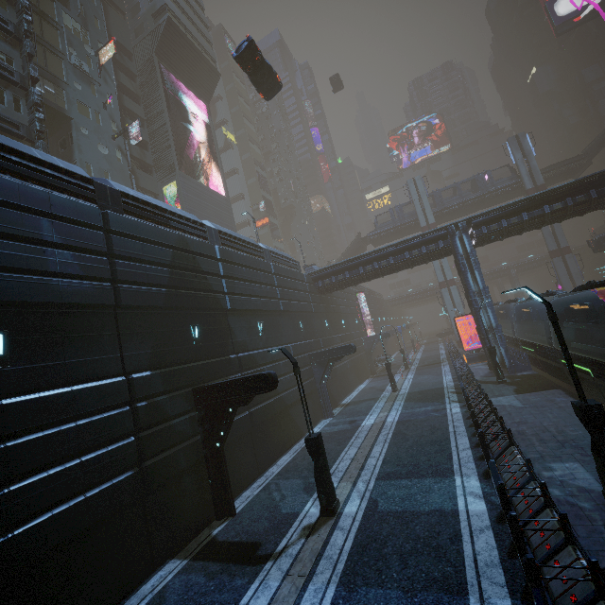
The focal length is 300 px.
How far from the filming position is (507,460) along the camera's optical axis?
952 cm

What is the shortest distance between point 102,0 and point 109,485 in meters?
50.0

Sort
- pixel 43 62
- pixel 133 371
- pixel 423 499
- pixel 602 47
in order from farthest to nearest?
pixel 602 47 > pixel 43 62 > pixel 133 371 > pixel 423 499

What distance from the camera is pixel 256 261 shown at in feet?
65.2

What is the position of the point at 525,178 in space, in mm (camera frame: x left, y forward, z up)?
(-30748, 41781, 17169)

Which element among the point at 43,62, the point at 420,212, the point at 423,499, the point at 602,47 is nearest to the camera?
the point at 423,499

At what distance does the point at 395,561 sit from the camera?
726 centimetres

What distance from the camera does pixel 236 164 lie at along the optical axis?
65.4m

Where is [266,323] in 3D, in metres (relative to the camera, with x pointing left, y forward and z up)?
(2.31, 19.17, -1.35)

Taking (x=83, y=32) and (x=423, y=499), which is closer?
(x=423, y=499)

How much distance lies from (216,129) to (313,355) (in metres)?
64.8

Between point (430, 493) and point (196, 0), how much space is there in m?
61.9

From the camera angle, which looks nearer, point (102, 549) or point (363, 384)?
point (102, 549)

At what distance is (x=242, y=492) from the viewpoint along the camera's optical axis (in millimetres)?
13211

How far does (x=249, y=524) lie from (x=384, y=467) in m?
5.59

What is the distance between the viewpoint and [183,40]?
36719 mm

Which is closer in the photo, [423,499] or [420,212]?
[423,499]

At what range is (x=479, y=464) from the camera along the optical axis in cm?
1076

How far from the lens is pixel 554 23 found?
2008 inches

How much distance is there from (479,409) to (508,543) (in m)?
8.95

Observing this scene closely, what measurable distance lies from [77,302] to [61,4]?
126ft

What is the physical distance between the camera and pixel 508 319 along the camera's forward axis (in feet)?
87.7

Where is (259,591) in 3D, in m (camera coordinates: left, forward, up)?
(1.05, 7.39, -7.05)
